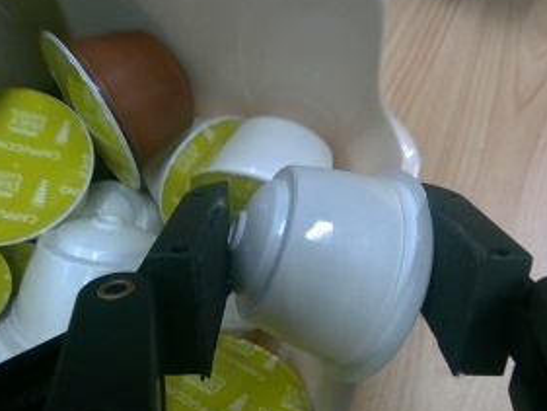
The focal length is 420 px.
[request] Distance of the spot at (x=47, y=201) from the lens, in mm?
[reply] 136 mm.
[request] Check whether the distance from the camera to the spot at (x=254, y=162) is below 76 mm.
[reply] No.
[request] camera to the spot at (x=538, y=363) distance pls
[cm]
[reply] 6.7 cm.
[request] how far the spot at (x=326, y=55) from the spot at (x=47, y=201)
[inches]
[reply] 4.0 in.
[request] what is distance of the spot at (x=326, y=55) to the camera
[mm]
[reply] 132 mm.
